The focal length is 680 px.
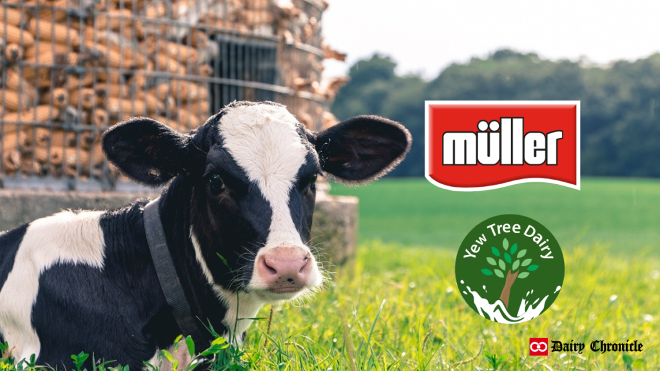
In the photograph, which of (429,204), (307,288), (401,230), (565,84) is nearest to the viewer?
(307,288)

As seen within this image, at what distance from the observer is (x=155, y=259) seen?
10.5ft

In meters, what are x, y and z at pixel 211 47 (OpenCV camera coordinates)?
(-1.28, -1.48, 7.35)

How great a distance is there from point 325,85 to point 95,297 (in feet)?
19.0

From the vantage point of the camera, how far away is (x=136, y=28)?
6.93 m

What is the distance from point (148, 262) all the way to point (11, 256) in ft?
2.30

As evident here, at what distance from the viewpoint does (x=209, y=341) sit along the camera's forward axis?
127 inches

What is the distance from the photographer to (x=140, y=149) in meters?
3.35

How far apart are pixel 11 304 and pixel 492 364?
2292 mm

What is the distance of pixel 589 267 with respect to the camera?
8.77 m

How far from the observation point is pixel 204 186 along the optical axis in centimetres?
320

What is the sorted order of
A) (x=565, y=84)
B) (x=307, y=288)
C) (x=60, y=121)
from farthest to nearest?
1. (x=565, y=84)
2. (x=60, y=121)
3. (x=307, y=288)

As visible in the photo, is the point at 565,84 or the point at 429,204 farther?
the point at 565,84

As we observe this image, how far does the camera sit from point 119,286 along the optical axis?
3.18m

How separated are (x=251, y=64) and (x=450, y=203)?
2451cm

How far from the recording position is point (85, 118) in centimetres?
681

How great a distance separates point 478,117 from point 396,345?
1.84 metres

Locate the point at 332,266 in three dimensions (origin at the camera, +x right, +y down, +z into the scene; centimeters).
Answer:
(2, 85, 710)

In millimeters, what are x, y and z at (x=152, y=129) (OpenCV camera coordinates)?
(-854, -271, 3277)

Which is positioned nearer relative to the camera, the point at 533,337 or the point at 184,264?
the point at 184,264

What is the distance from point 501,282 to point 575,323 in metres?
0.55

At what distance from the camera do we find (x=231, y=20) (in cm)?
735

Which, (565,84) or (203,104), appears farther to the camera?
(565,84)
